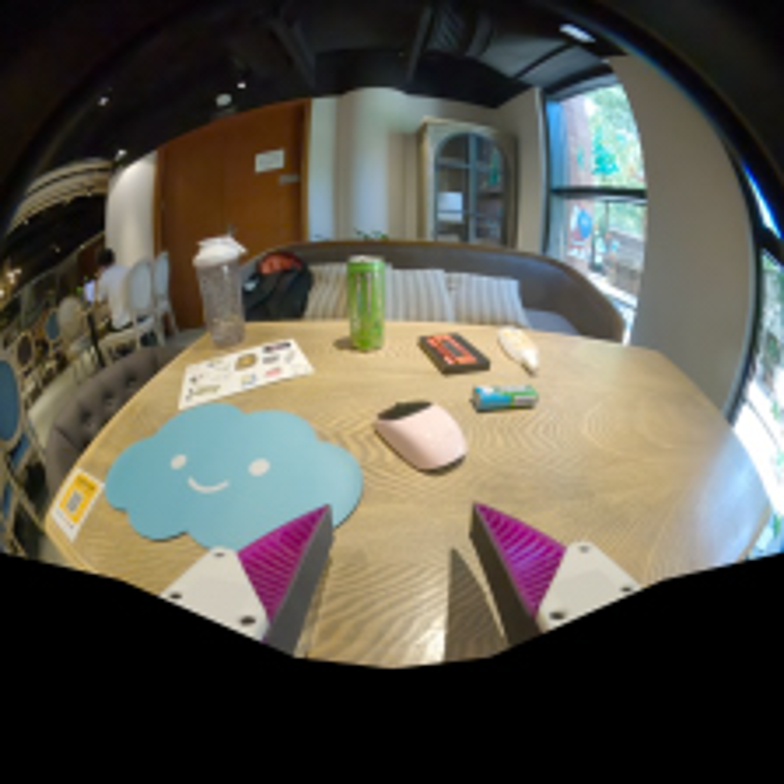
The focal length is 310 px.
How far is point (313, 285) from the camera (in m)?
1.40
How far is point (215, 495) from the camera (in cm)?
23.9
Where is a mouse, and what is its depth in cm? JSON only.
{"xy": [421, 435], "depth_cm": 28.5}
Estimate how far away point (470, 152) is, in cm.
191.0
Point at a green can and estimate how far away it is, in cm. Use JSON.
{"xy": [365, 274], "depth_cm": 44.2}
